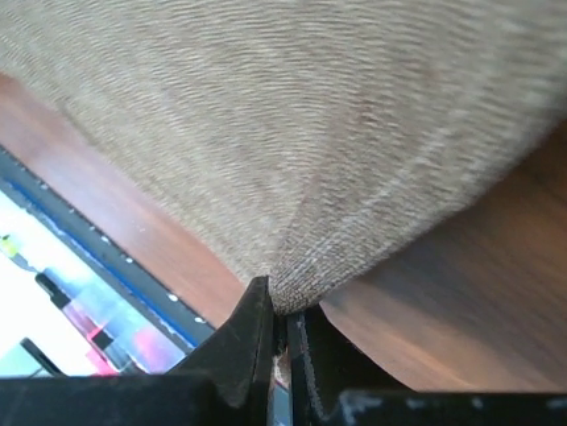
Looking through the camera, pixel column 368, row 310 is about 156 mm away.
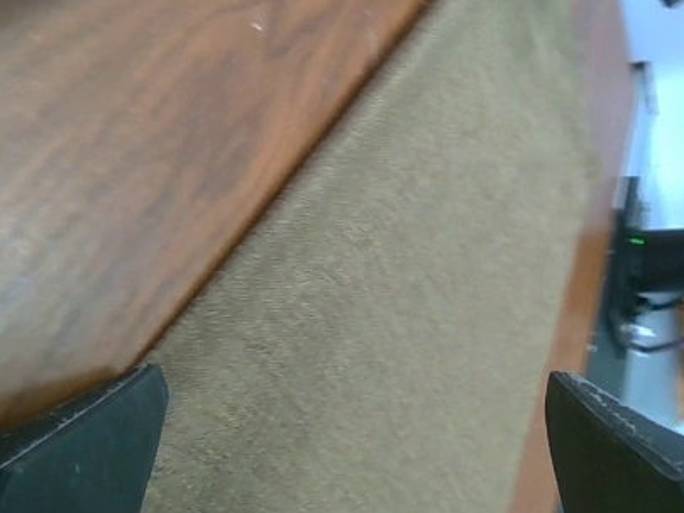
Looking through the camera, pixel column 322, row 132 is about 221 mm away.
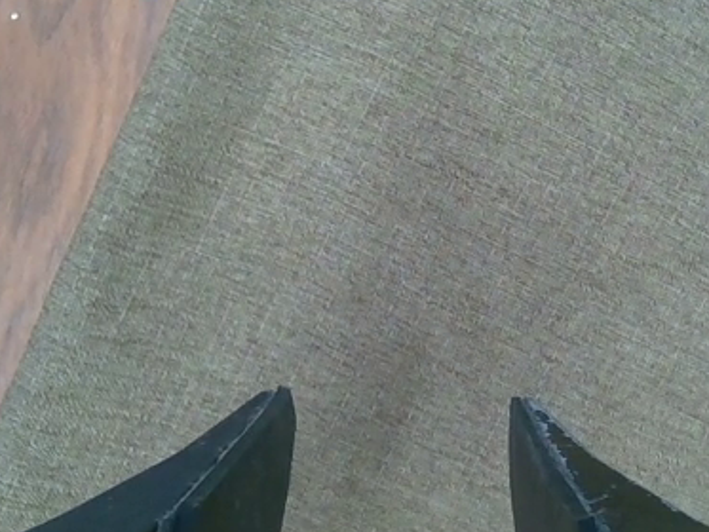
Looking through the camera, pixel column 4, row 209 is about 214 mm away.
